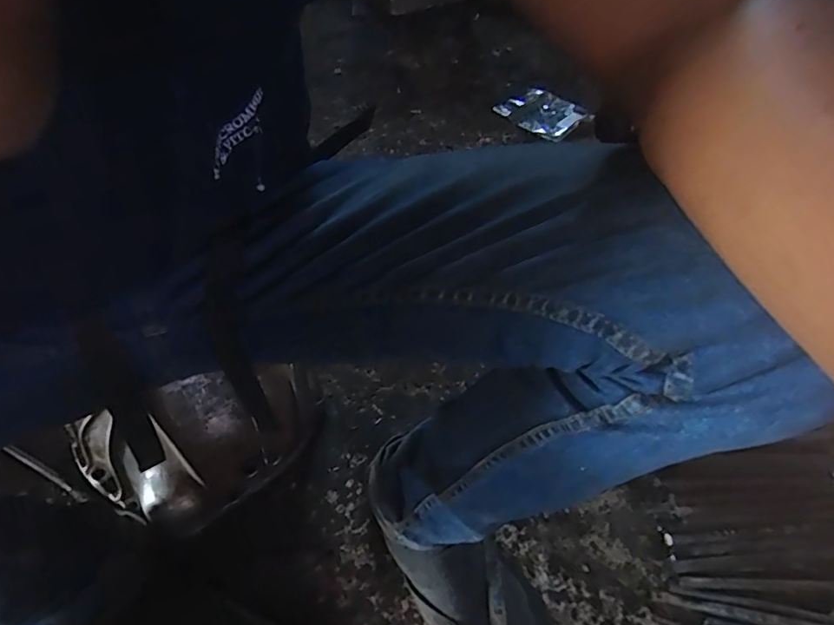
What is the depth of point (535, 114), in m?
1.22
